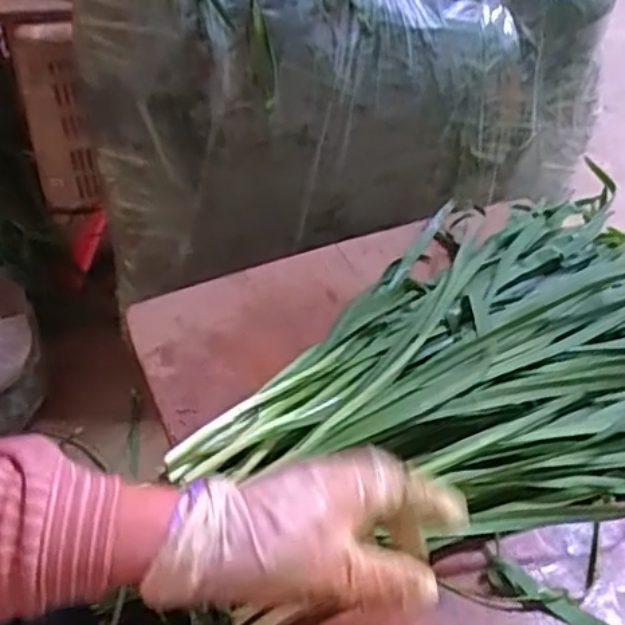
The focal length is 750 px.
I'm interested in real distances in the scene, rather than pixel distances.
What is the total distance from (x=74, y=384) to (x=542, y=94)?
27.32 inches

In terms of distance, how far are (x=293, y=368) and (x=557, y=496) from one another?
207 millimetres

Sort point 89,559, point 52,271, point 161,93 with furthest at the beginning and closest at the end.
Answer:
point 52,271 > point 161,93 > point 89,559

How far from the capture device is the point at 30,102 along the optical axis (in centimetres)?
110.8

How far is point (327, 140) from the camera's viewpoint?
80.4 centimetres

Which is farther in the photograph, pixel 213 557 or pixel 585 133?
pixel 585 133

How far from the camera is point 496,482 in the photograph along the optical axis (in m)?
0.49

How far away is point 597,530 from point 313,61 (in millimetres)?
512

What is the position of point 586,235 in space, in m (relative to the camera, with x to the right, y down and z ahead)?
(0.253, -0.071, 0.671)

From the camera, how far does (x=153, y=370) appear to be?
60.4 cm

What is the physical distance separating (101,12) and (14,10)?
0.40m

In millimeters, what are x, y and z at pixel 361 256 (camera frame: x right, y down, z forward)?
(46, -52, 690)

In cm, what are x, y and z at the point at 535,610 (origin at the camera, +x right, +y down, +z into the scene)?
(14.1, 18.8, 46.5)

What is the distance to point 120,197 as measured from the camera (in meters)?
0.87

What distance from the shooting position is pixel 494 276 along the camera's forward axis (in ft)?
1.99

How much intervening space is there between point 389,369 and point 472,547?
132mm

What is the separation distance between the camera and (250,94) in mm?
766

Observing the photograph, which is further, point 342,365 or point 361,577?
point 342,365

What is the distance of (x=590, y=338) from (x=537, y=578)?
19.5 cm

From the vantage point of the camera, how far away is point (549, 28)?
2.596ft

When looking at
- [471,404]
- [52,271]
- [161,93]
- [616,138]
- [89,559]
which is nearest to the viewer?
[89,559]

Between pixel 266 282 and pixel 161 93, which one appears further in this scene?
pixel 161 93

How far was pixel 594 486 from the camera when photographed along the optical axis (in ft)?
1.67
